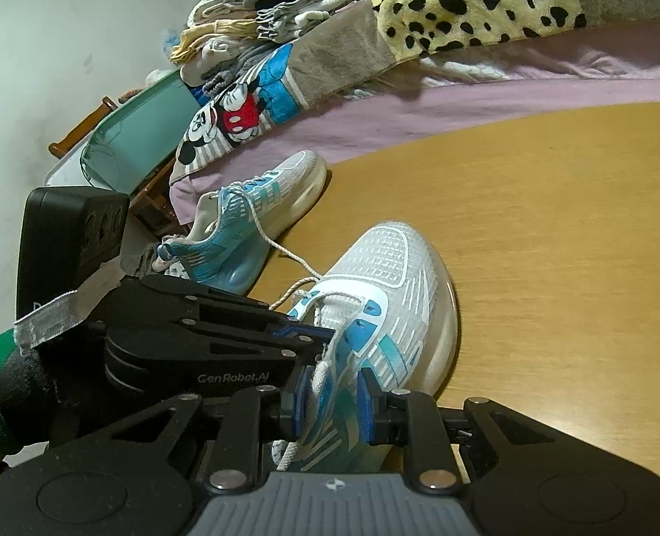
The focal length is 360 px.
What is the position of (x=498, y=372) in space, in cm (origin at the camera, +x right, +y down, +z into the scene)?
(10.6, 6.4, 19.8)

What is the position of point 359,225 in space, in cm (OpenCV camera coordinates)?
(3.3, -4.7, 39.8)

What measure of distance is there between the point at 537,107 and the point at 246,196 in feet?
1.313

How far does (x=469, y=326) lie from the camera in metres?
0.234

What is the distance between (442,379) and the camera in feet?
0.696

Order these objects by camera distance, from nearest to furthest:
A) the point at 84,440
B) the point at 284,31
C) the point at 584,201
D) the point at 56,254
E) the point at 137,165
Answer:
1. the point at 84,440
2. the point at 56,254
3. the point at 584,201
4. the point at 284,31
5. the point at 137,165

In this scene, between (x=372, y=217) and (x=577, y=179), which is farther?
(x=372, y=217)

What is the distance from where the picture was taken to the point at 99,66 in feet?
4.508

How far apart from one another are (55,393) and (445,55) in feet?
1.818

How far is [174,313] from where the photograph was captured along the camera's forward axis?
0.555ft

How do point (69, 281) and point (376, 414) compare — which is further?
point (69, 281)

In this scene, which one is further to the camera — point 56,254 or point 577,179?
point 577,179

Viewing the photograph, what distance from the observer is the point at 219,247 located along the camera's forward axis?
1.345 feet

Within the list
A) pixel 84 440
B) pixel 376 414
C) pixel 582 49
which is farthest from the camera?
pixel 582 49

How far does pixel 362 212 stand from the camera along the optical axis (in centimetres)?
41.3

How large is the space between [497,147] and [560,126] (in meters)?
0.082

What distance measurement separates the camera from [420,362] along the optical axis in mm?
203

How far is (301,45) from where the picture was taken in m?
0.513

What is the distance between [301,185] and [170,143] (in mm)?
1057

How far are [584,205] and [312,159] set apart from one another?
1.214ft

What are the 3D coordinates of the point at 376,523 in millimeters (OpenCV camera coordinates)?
(7, 39, 44)

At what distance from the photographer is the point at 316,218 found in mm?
467

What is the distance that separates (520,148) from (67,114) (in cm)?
185.8
